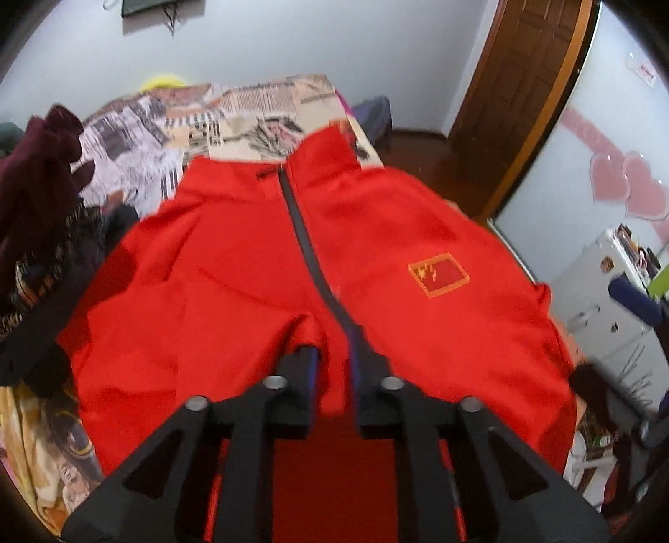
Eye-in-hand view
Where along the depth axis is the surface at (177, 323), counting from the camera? 18.0cm.
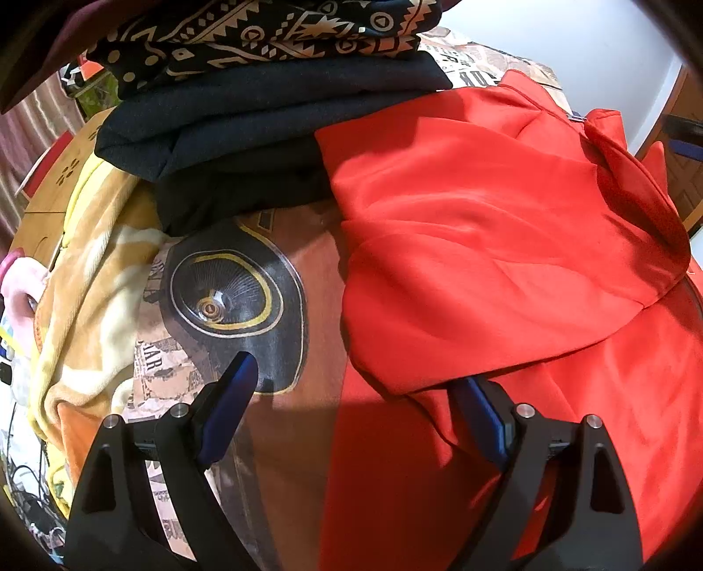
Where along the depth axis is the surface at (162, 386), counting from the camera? 14.9cm.
